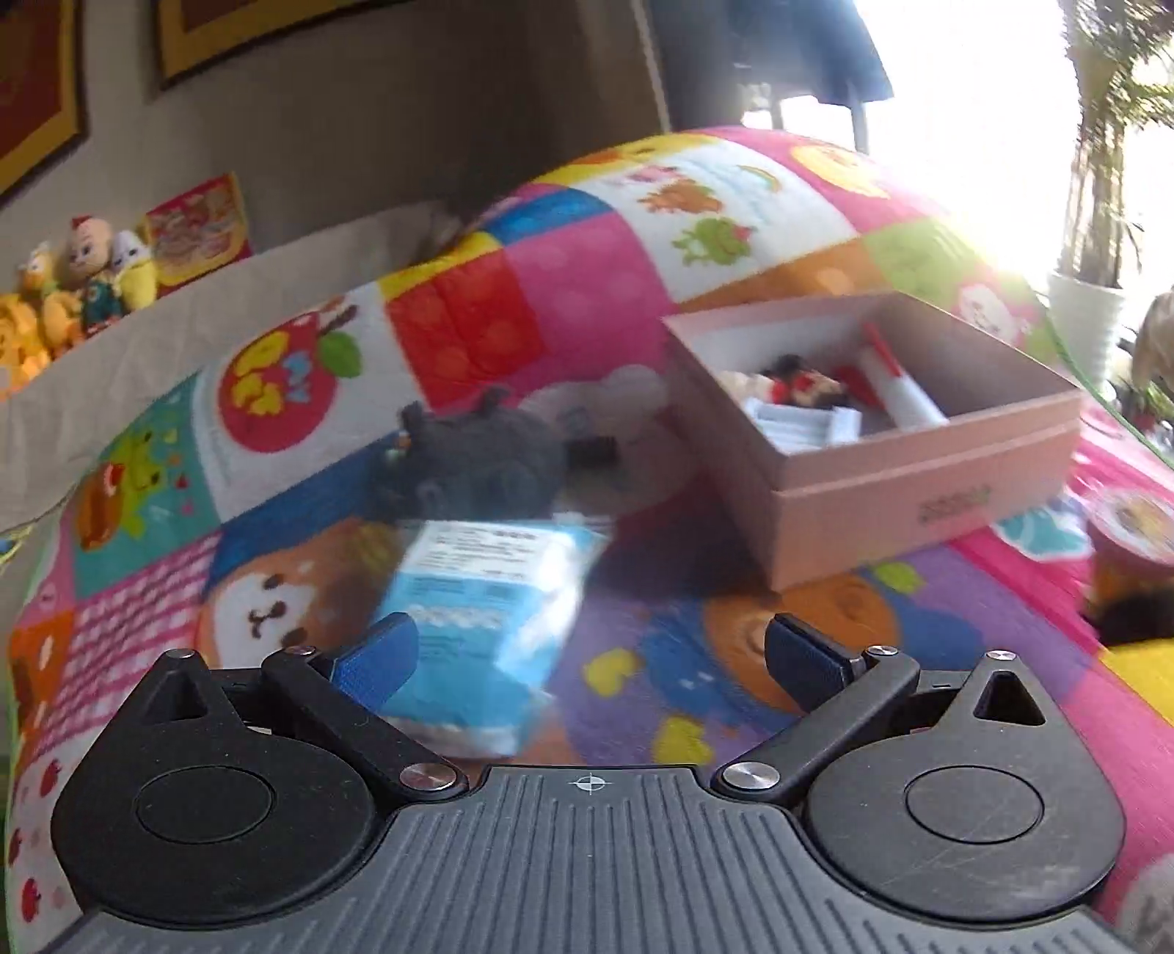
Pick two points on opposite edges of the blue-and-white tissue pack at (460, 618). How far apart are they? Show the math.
Physical size ≈ 7.3 cm
Edges: (385, 591), (559, 655)
Size in the image = √((559 - 385)² + (655 - 591)²) = 185 px
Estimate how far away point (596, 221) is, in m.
0.41
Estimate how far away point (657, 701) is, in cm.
19.7
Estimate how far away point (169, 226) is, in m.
0.86
